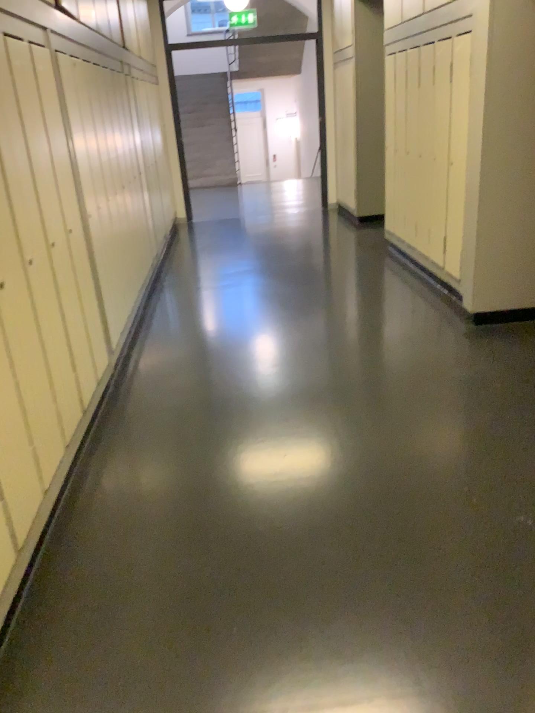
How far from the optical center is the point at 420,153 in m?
4.76

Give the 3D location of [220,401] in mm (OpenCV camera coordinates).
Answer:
(-249, 283, 3209)

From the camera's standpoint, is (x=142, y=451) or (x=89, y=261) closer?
(x=142, y=451)

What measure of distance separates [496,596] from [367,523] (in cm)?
51

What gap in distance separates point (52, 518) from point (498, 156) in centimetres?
308

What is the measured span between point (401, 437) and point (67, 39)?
2.63m

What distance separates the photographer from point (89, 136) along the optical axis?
342cm

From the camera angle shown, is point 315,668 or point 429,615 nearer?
point 315,668

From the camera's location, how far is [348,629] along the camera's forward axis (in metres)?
1.76

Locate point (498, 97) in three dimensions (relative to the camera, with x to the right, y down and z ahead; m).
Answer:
(1.33, -1.44, 3.39)

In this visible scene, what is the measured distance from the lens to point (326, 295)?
4.78 meters

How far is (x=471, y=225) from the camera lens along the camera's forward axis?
3701mm

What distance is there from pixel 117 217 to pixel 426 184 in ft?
7.88

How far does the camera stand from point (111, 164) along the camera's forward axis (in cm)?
402

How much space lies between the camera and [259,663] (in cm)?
168

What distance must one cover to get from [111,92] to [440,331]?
112 inches

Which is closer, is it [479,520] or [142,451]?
[479,520]

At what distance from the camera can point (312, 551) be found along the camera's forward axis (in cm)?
208

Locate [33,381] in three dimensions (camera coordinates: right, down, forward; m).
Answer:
(-0.84, 0.12, 2.14)

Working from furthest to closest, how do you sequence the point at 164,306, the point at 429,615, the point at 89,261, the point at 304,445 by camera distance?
1. the point at 164,306
2. the point at 89,261
3. the point at 304,445
4. the point at 429,615

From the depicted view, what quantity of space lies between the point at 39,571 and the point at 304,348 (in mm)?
2172

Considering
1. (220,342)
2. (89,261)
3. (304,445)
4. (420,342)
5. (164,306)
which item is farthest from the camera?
(164,306)

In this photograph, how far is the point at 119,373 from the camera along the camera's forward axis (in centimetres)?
361
